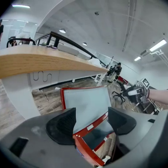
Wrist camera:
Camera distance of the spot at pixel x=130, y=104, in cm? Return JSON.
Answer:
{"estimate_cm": 159.1}
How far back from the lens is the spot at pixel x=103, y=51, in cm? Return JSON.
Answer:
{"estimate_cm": 457.2}
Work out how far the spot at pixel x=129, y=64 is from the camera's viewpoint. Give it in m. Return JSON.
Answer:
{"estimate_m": 3.659}
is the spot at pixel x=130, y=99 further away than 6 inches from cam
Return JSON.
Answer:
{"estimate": true}
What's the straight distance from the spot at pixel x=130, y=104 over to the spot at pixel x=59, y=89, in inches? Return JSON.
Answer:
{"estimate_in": 110.5}
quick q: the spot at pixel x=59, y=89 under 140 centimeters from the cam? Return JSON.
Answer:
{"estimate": true}
